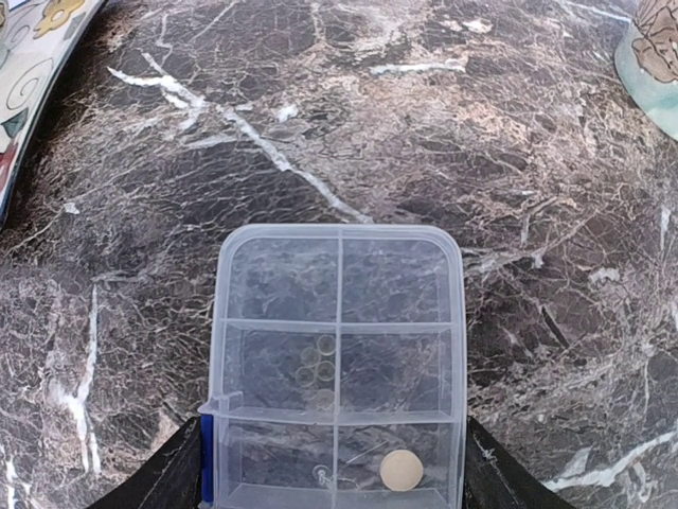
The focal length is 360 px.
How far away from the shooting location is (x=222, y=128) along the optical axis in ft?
0.437

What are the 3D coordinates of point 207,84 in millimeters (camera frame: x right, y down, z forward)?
(-54, -75, 142)

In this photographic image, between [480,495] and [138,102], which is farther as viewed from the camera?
[138,102]

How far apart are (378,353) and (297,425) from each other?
31 millimetres

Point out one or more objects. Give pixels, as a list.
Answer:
- clear pill organizer [339, 318]

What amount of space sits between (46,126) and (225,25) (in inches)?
4.33

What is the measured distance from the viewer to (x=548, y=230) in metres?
0.114

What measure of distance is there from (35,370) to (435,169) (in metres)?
0.174

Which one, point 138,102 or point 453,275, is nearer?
point 453,275

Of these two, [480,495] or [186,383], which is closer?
[480,495]

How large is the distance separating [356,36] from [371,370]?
5.53 inches

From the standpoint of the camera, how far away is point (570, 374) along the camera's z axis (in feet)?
0.323

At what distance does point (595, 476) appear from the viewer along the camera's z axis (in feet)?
0.283

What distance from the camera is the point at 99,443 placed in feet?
0.325

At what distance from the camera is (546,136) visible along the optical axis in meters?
0.125

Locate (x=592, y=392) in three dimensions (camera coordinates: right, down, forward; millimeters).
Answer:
(90, 47, 96)

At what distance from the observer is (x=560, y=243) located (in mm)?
112

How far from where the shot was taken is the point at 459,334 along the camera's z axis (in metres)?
0.094
